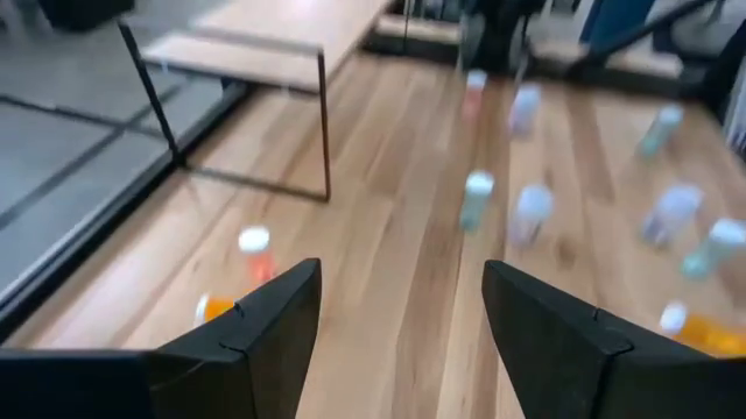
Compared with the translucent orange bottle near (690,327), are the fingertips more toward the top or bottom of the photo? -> top
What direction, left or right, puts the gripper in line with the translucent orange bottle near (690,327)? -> right
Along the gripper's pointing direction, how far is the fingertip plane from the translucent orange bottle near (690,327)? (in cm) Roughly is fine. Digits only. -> 19
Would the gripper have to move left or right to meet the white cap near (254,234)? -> left
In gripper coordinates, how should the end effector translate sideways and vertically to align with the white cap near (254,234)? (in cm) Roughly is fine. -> left by 12 / down by 7
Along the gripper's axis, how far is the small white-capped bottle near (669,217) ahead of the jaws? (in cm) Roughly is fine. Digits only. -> 27
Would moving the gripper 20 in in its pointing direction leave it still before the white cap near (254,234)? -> no
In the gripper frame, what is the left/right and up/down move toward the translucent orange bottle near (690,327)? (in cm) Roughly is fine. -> right by 28 / down by 16
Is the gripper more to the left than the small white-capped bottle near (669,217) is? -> yes
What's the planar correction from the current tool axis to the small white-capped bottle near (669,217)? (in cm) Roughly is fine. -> right by 30 / down by 8
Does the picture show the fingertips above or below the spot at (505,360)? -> above
